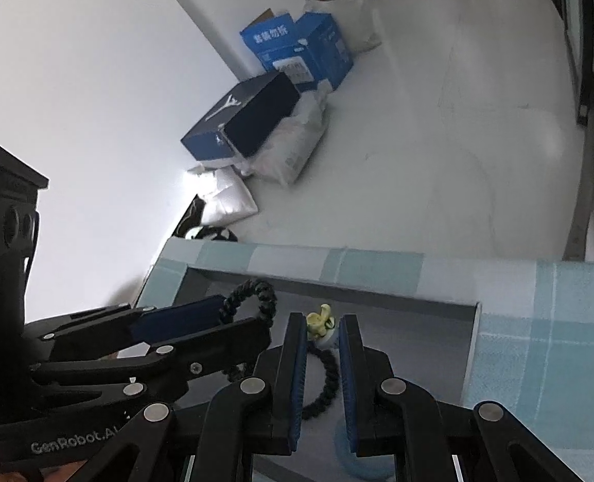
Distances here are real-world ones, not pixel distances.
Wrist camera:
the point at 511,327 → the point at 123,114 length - 108 cm.
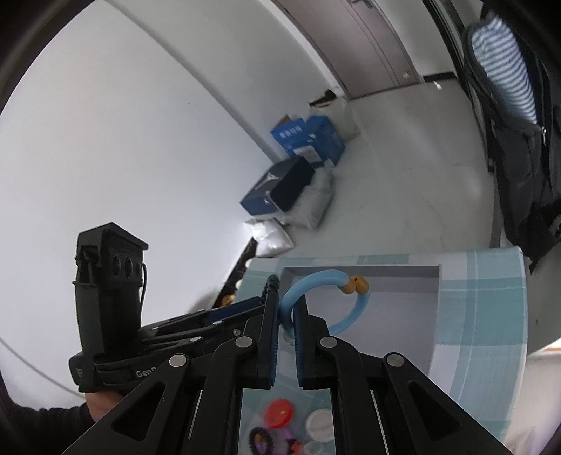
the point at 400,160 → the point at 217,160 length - 97 cm.
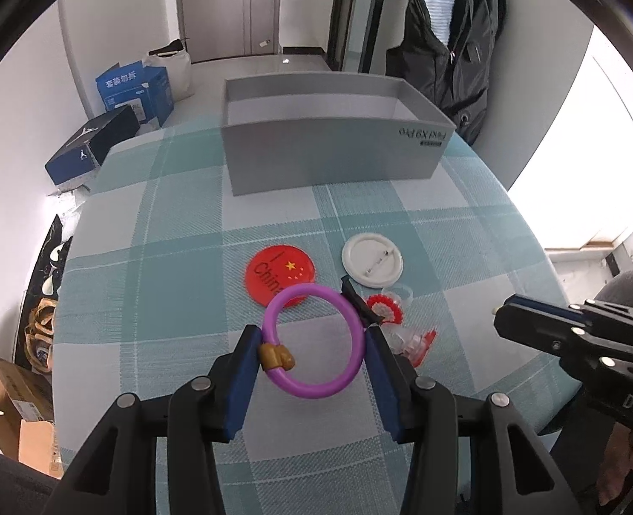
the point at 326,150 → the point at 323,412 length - 17 cm.
